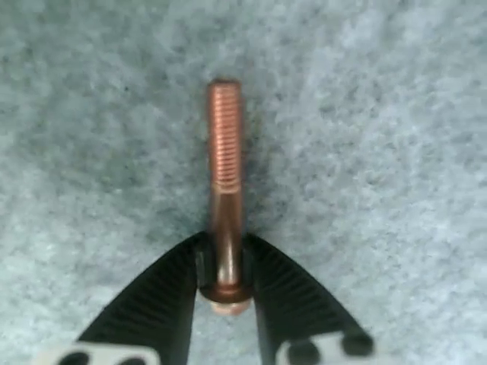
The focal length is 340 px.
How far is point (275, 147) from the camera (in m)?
0.107
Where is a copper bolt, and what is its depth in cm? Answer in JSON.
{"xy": [229, 296], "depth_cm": 11.2}
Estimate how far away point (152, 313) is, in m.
0.089
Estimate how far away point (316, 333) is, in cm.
8.2
